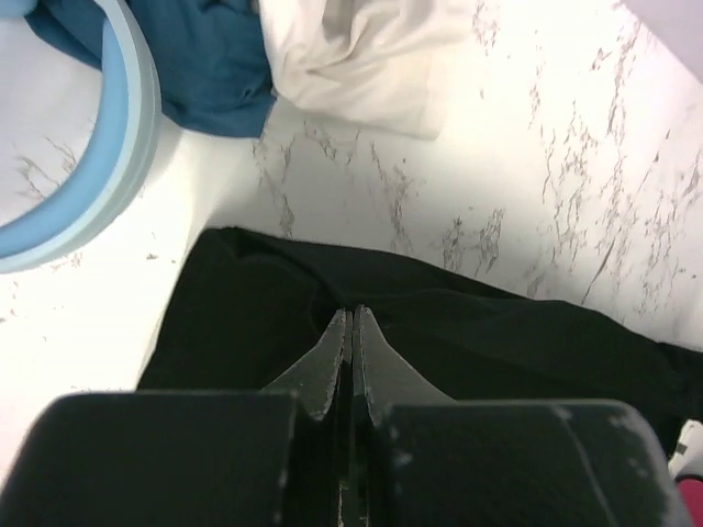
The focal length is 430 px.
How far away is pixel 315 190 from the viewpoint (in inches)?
13.42

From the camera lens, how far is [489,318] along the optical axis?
400 mm

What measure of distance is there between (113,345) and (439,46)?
33.9 centimetres

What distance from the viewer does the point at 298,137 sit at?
1.072ft

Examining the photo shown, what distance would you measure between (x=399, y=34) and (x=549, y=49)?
165 mm

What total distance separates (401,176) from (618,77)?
24.6cm

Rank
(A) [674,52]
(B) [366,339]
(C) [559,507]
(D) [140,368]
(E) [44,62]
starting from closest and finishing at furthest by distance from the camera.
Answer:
1. (C) [559,507]
2. (B) [366,339]
3. (E) [44,62]
4. (D) [140,368]
5. (A) [674,52]

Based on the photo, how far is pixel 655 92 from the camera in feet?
1.415

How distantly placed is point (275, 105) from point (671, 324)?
0.533 m

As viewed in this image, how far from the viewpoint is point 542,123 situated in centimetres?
39.6

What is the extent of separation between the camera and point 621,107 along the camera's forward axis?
16.60 inches

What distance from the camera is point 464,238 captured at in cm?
39.7

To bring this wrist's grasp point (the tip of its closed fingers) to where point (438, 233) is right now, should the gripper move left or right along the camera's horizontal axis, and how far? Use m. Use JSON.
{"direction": "right", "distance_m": 0.074}

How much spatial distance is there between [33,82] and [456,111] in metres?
0.303

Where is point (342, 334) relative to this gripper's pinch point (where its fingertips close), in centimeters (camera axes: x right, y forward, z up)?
(-0.3, -3.1, -0.1)

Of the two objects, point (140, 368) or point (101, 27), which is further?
point (140, 368)

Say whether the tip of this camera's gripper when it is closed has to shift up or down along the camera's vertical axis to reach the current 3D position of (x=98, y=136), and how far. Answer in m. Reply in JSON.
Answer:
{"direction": "up", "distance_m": 0.082}

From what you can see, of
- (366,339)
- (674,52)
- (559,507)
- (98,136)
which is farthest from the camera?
(674,52)

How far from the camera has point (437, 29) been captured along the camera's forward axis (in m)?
0.312

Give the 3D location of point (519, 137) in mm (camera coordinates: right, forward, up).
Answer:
(147, 391, 116)

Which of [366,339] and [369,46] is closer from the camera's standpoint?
[366,339]

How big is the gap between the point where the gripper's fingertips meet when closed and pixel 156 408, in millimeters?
117

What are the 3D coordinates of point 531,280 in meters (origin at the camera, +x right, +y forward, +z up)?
(0.176, 0.436, -0.016)

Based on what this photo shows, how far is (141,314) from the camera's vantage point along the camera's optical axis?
0.319m

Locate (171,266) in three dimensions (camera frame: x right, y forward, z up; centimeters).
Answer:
(-13.8, 31.9, -0.1)

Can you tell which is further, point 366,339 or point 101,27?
point 101,27

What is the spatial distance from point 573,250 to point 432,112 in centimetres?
21.9
